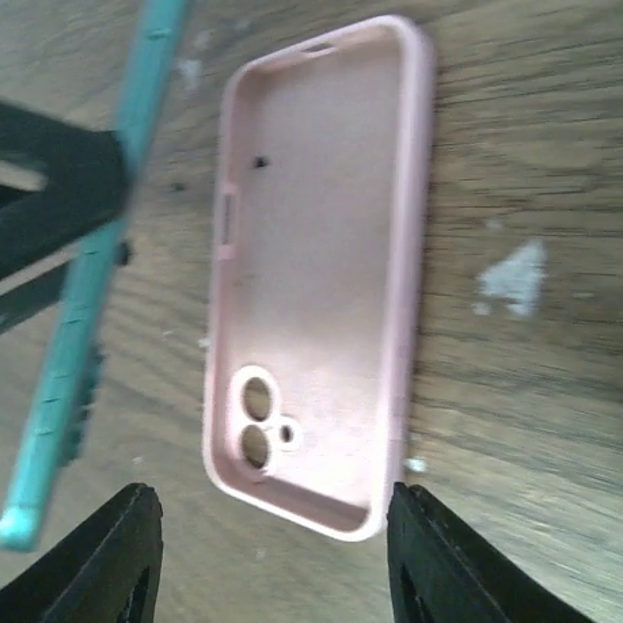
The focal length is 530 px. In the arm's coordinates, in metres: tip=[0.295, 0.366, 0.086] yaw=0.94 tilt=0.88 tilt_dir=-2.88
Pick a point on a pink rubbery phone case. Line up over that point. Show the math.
Pink rubbery phone case: at (327, 116)
Where the gripper would land: (449, 463)
Error right in the image ≈ -0.038 m
Error up in the image ≈ 0.110 m
Image right, in the arm's axes = (cos(yaw), sin(yaw)) = (cos(0.94), sin(0.94)) = (0.590, 0.808)
Image up, in the arm's axes = (-sin(yaw), cos(yaw)) = (-0.808, 0.590)
Move = error right * image right + error up * image up = -0.038 * (0.590, 0.808) + 0.110 * (-0.808, 0.590) = (-0.111, 0.034) m
New position = tip + move = (0.295, 0.366) + (-0.111, 0.034) = (0.184, 0.400) m
Distance to move = sqrt((-0.111)^2 + 0.034^2) = 0.116 m
Lined up to begin with (within 0.02 m)? 0.116 >= 0.02, so no
